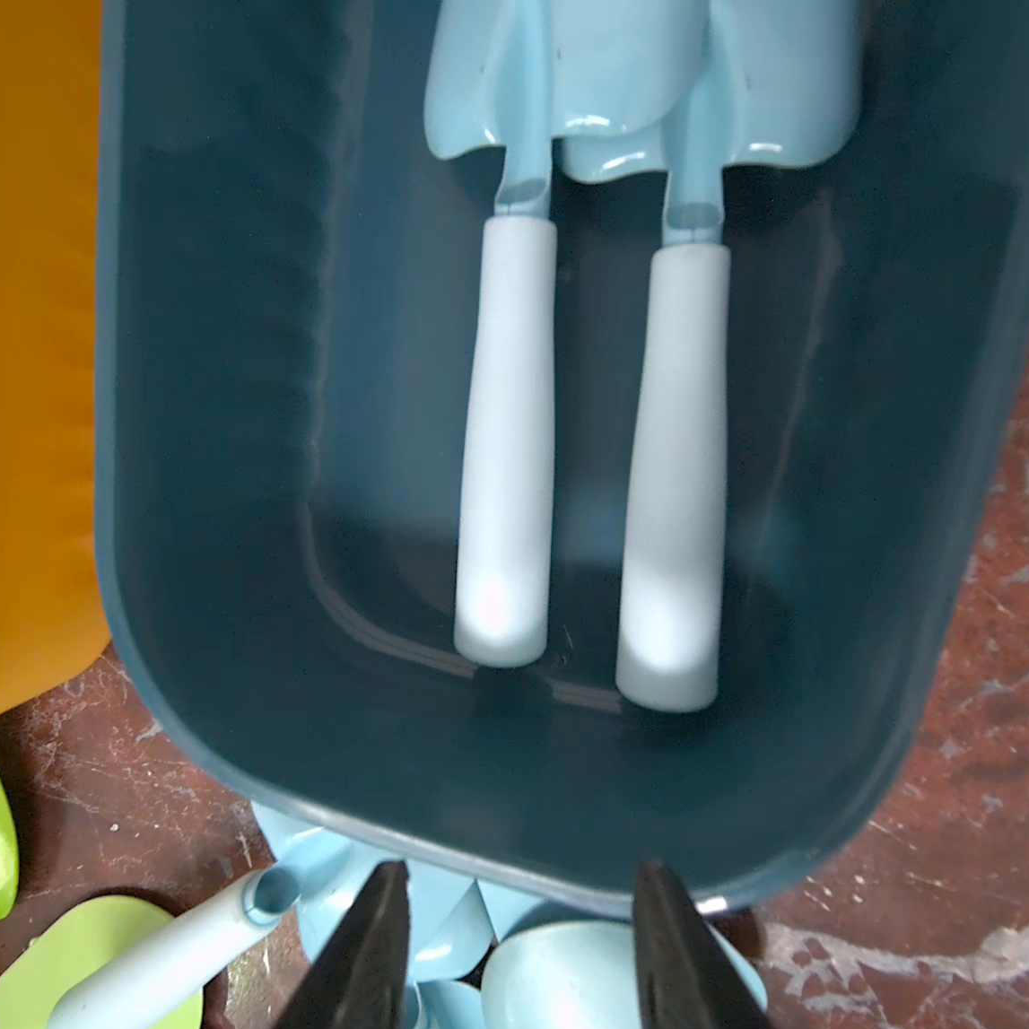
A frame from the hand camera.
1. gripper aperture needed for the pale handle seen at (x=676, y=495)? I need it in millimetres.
22mm
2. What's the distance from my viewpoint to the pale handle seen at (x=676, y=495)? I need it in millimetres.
142mm
